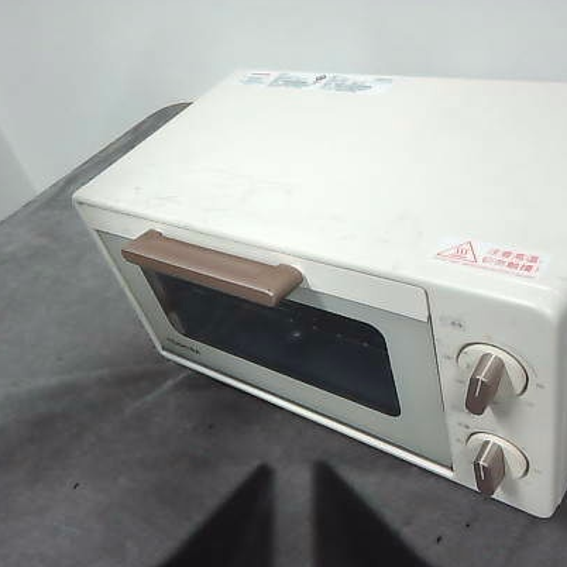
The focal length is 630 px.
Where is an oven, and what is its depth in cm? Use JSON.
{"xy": [392, 264], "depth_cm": 32.5}
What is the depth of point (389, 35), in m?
0.769
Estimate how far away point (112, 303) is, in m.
0.717
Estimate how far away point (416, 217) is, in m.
0.347
